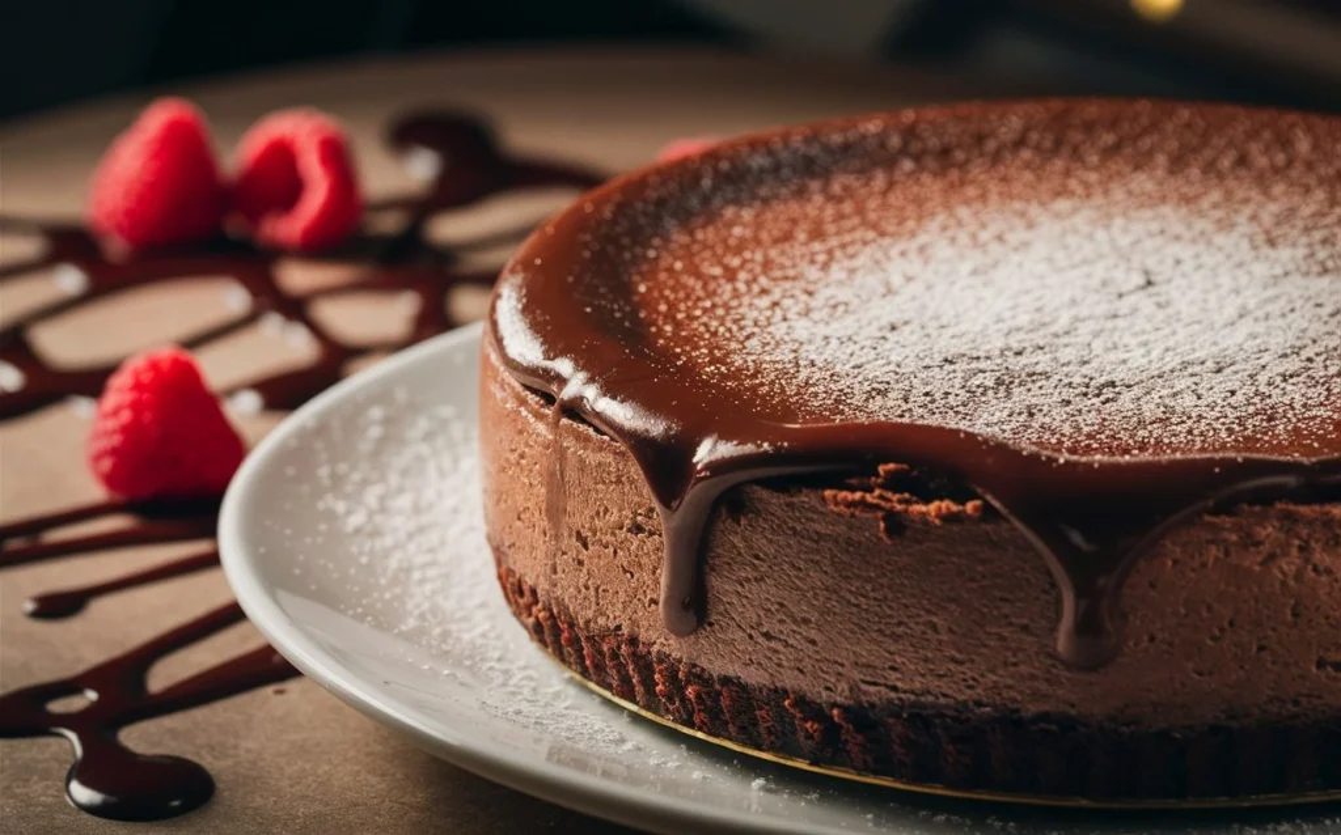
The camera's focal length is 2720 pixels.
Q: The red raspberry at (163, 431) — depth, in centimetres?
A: About 38.8 centimetres.
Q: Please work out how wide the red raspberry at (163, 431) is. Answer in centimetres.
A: About 2.0 centimetres.
